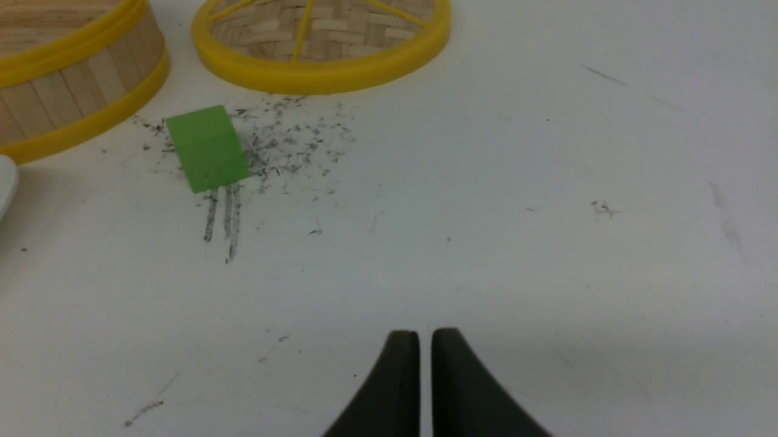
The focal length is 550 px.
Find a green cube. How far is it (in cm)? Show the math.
Pixel: (203, 135)
Edge pixels: (194, 111), (223, 185)
Size in the image = √((223 - 194)² + (185 - 111)²) = 79 px
Real size ≈ 4.6 cm
Distance = focal length · real size / size in the image = 550 · 4.6 / 79 = 32.0 cm
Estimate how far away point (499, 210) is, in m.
0.312
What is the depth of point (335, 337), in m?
0.254
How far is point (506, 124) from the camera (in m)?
0.373
